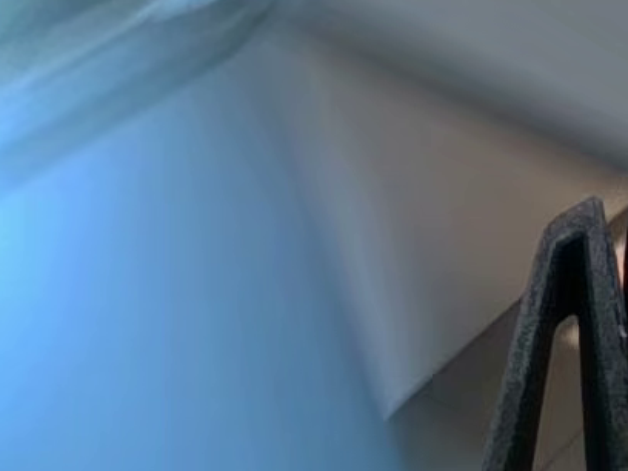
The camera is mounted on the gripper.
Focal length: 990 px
**Question:** is the spot at (453, 256) closer than 70 centimetres to the camera
**Answer:** No.

**Question:** For this image, determine the depth of the spot at (99, 345). Answer in centimetres.
**Answer:** 80.1 centimetres.

**Question:** What's the camera's distance to the spot at (191, 56), in centimetres?
**Answer:** 75.1 centimetres.

**Question:** Tell me how far into the scene the spot at (3, 120) sits, measured from the camera. Answer in centimetres.
**Answer:** 68.6 centimetres.

**Question:** What's the depth to the spot at (34, 440), in centimetres?
**Answer:** 79.8 centimetres.

**Question:** Along the viewing direction, how far away is the spot at (327, 256), in centimetres?
**Answer:** 93.9 centimetres.

**Question:** What's the distance from my viewpoint to the spot at (370, 414), in centimetres?
**Answer:** 106.9 centimetres.

